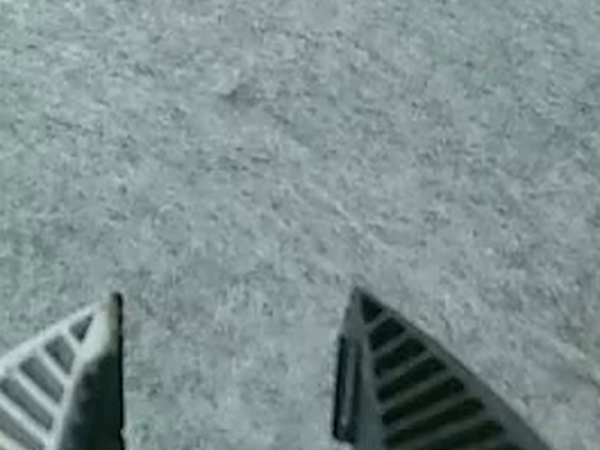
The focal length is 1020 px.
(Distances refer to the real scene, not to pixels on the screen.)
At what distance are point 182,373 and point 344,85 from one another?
0.399 ft

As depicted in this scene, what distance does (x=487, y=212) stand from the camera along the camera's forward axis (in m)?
0.33

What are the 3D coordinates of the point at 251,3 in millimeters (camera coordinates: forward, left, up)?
(345, 17, 76)

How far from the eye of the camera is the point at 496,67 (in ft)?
1.22

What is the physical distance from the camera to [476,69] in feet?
1.20

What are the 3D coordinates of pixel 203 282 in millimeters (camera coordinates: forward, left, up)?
(279, 26, -16)

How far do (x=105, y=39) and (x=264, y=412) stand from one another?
0.13 m

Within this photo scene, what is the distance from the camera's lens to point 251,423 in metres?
0.26

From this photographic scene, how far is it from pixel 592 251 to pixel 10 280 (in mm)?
186

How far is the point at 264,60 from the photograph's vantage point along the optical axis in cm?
33.2

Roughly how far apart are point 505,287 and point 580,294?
0.091 ft

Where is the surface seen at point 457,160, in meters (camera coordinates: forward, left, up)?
(0.337, -0.051, 0.021)

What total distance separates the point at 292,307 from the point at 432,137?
0.09 metres

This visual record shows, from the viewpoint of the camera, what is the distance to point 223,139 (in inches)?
12.07

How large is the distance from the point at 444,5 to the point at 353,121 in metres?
0.08

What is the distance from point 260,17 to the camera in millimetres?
343

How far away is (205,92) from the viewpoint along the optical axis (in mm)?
315

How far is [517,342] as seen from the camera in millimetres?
307
